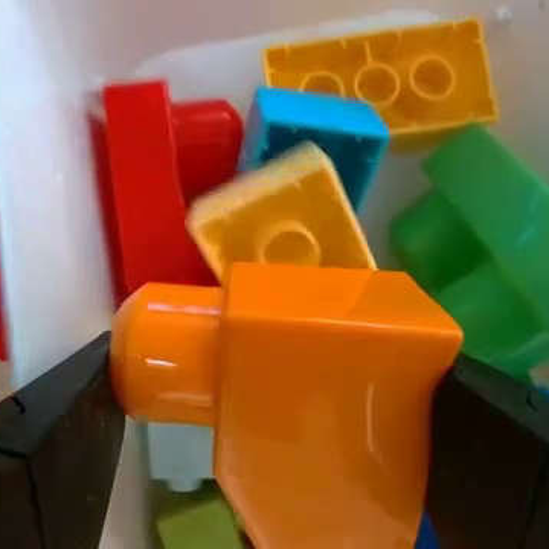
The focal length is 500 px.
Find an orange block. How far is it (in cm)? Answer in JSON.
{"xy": [298, 359], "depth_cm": 8.1}
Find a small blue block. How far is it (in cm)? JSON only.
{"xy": [293, 116], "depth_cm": 11.8}
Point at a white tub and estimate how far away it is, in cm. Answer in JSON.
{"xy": [131, 51], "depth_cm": 17.3}
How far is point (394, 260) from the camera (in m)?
0.158
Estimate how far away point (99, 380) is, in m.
0.082
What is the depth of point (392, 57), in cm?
14.5
